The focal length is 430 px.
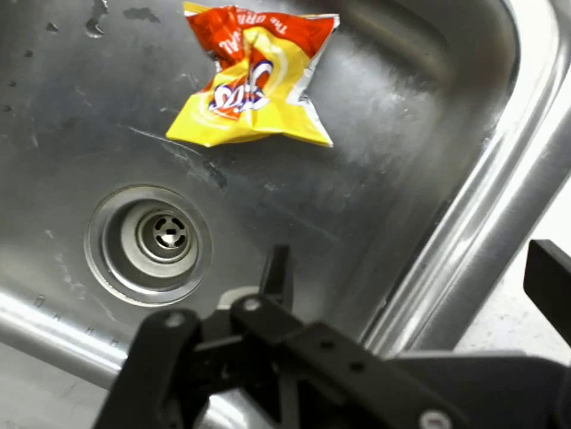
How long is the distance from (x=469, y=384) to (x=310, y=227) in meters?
0.31

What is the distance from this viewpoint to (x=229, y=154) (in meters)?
0.39

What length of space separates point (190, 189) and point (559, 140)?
0.963 ft

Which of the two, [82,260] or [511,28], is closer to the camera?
[511,28]

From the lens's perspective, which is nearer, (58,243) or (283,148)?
(283,148)

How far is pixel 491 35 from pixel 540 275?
16.7cm

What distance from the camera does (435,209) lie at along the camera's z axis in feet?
0.87

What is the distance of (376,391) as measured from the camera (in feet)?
0.25

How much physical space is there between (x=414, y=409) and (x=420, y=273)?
7.91 inches

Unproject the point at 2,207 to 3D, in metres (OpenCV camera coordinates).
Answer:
(-0.253, -0.007, 0.419)

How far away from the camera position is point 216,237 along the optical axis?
1.343ft

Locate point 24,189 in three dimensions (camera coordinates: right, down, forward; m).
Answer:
(-0.232, -0.022, 0.413)

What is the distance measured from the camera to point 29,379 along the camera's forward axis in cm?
39.3

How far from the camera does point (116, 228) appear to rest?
1.418ft

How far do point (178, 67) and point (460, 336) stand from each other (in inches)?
11.88

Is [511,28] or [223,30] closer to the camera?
[511,28]

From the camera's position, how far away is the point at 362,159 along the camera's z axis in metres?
0.37

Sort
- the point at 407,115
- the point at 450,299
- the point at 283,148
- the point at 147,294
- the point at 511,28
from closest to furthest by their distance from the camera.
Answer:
the point at 511,28 → the point at 450,299 → the point at 407,115 → the point at 283,148 → the point at 147,294

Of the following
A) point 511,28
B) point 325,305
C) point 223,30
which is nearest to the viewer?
point 511,28

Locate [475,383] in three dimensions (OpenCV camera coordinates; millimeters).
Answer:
(37, 33, 82)

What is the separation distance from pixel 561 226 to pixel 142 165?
333mm

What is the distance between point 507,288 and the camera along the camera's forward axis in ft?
0.84

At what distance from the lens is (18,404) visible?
37.0cm
